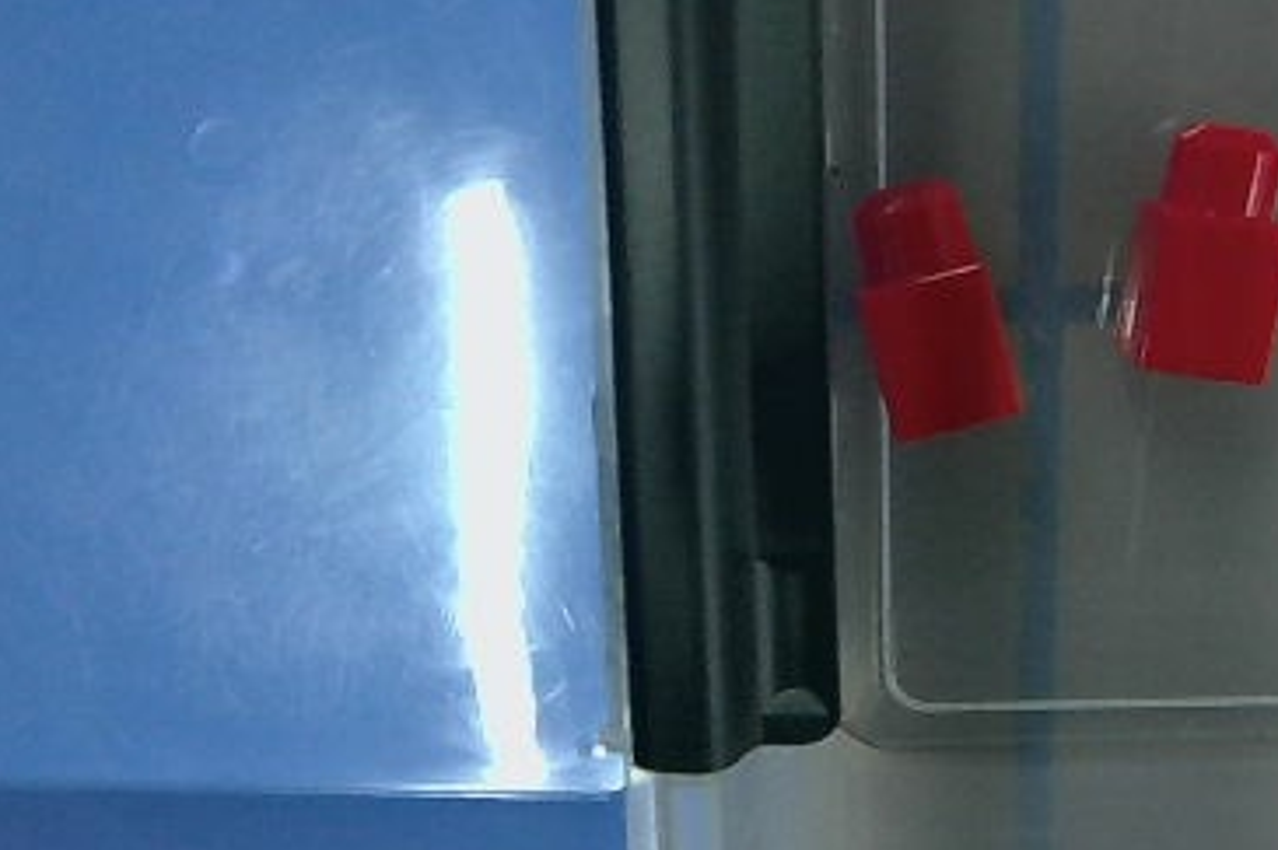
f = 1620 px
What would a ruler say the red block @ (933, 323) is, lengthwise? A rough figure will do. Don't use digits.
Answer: Two inches.
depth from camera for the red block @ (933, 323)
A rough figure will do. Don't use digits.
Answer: Fifteen inches.
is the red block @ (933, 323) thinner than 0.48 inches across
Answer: No.
